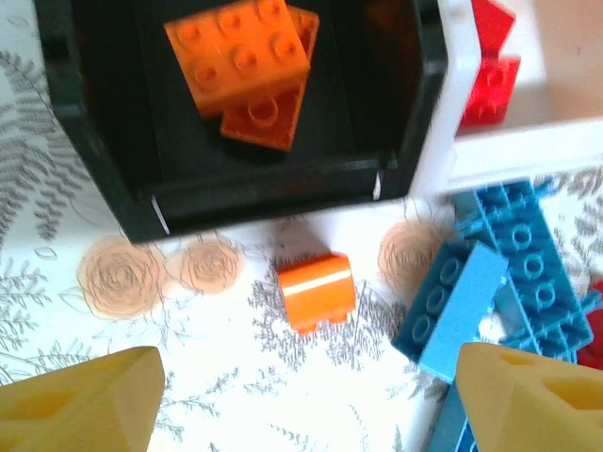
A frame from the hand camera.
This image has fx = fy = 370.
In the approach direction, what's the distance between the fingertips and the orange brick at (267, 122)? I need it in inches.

roughly 3.8 in

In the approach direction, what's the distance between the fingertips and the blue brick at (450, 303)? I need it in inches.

roughly 2.6 in

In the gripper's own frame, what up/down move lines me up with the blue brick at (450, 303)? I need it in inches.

1.3 in down

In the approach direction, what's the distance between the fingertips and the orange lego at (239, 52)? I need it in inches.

roughly 3.4 in

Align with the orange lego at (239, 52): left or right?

left

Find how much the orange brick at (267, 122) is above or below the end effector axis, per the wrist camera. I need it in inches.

1.7 in up

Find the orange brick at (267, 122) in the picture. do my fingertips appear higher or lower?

lower

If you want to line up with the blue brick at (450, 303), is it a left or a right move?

right

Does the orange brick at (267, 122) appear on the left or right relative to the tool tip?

left

